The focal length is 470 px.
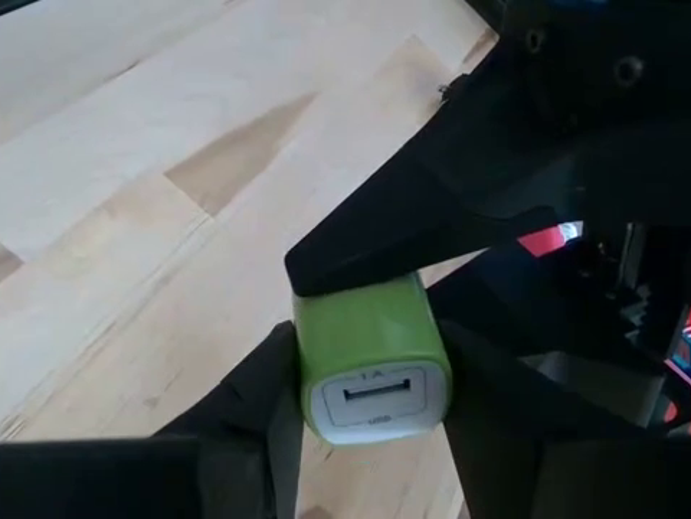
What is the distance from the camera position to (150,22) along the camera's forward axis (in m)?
0.252

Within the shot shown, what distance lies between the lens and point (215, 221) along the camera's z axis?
22.3cm

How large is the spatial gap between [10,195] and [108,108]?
6.2cm

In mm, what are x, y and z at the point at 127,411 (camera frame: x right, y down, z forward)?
(-83, 58, 174)

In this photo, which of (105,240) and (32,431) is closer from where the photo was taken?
(32,431)

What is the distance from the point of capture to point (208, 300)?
20.7 centimetres

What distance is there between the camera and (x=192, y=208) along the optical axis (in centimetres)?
22.0

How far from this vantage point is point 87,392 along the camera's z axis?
0.170m

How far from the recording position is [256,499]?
0.190ft

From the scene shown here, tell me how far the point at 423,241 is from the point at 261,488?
50 millimetres

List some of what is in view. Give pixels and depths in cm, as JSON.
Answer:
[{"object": "green charger", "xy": [370, 365], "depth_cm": 8.0}]

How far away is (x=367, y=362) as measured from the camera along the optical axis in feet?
0.263

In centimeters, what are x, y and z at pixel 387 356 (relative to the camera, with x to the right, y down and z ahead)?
(0.7, 1.7, 8.1)

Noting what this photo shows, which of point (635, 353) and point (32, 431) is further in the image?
point (32, 431)

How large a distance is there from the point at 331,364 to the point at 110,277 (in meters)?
0.145

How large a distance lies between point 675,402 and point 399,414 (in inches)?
3.61

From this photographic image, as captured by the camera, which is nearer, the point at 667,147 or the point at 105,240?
the point at 667,147

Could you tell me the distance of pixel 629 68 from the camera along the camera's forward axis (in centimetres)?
7.6
